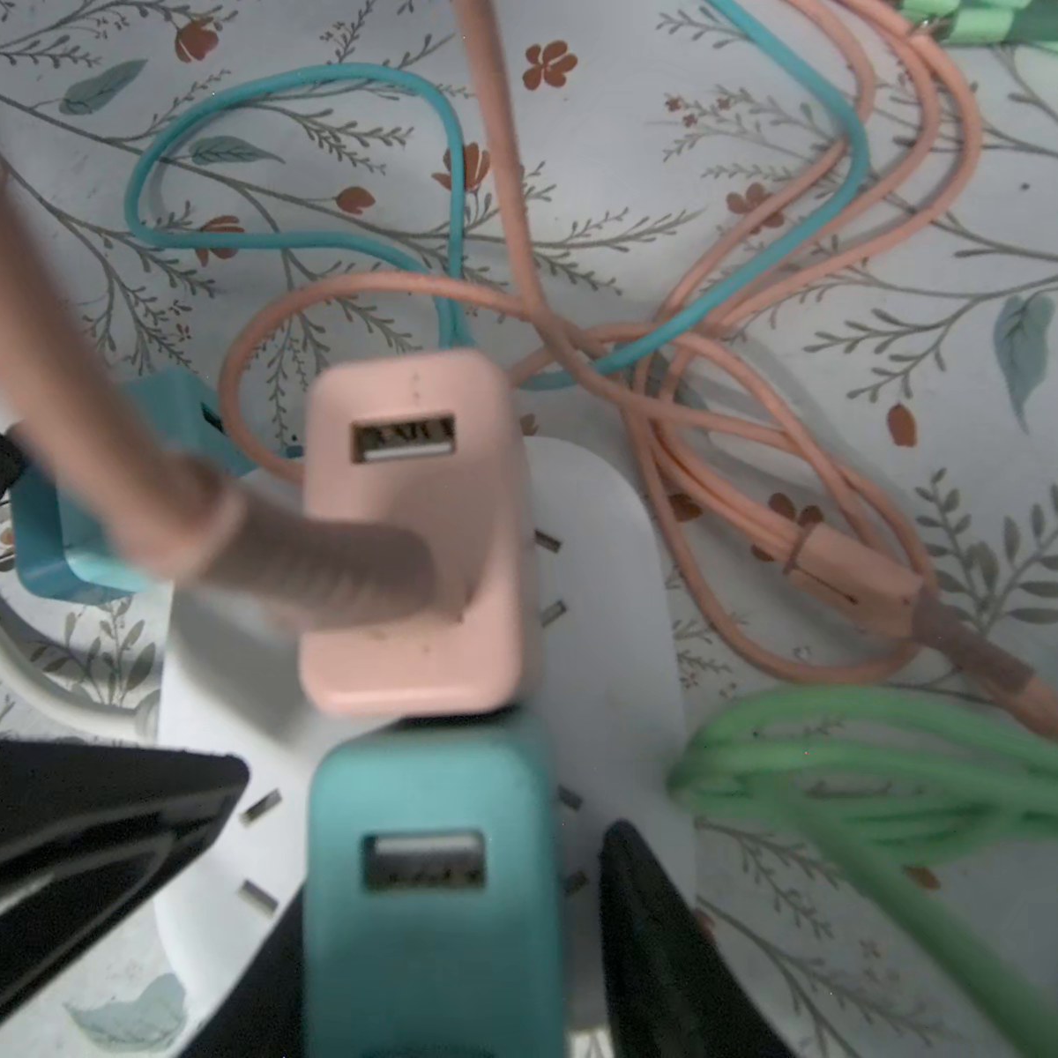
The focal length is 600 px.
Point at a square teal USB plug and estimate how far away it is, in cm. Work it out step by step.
Location: (430, 843)
Endpoints: (306, 882), (561, 882)
Apparent size = 561 - 306 = 255 px
Physical size ≈ 2.5 cm
Depth = focal length * physical size / apparent size = 600 * 2.5 / 255 = 5.9 cm
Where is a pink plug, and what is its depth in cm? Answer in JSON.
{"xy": [415, 642], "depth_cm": 6.4}
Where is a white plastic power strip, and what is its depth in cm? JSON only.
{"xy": [605, 567], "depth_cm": 11.0}
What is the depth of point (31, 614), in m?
0.154
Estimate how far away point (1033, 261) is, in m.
0.144
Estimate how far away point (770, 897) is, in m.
0.121
